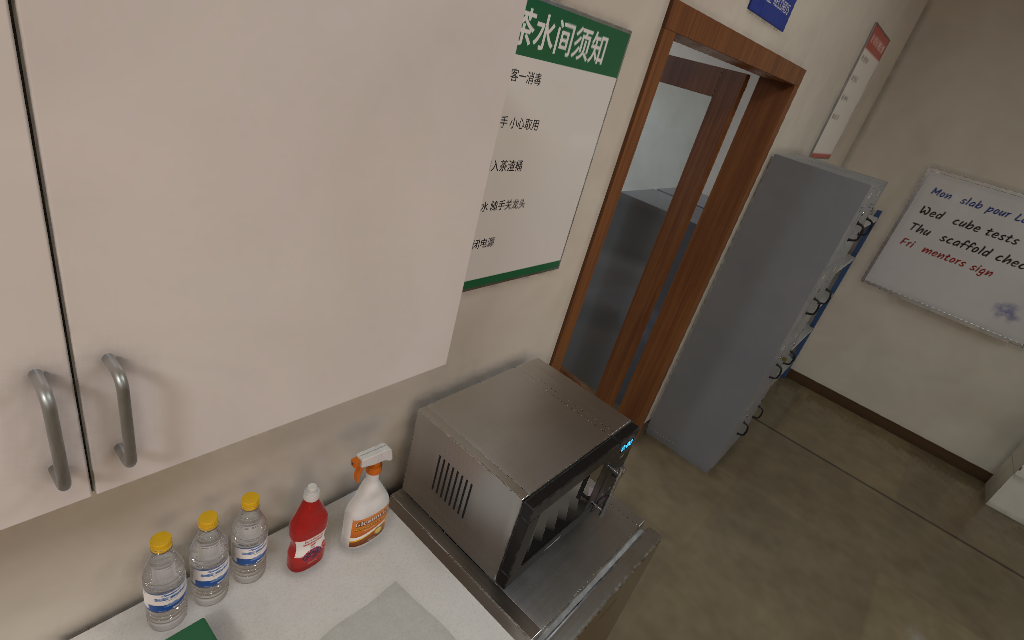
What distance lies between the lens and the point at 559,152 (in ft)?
4.262

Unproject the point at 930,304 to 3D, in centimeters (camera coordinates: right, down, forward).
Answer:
(306.5, -11.4, 390.7)

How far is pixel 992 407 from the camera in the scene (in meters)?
3.814

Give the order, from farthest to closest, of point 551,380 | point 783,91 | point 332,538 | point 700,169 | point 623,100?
point 700,169 > point 783,91 > point 551,380 > point 623,100 > point 332,538

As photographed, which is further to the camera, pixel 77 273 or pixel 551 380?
pixel 551 380

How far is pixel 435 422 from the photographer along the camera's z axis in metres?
1.295

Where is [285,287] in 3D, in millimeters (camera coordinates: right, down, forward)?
(-231, -33, 545)

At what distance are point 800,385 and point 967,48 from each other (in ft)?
8.652

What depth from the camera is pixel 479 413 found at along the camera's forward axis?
136.6 centimetres

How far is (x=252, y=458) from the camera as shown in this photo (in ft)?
3.457

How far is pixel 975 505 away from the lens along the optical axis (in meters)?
3.639

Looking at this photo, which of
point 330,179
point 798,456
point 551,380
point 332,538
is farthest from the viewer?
point 798,456

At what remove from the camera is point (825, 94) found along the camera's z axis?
283.0cm

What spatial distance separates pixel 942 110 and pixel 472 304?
13.306ft

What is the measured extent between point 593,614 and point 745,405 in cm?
204.3

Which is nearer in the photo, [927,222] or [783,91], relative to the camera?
[783,91]

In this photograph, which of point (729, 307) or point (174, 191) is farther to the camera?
point (729, 307)

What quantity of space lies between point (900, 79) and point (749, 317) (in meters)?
2.395

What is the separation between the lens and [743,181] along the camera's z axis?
2.581 metres

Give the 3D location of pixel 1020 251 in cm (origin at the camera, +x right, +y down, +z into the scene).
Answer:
(337.3, -45.4, 353.9)

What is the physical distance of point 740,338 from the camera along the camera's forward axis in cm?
292.1

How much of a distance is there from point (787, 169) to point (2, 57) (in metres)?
2.871

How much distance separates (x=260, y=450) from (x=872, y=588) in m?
3.100
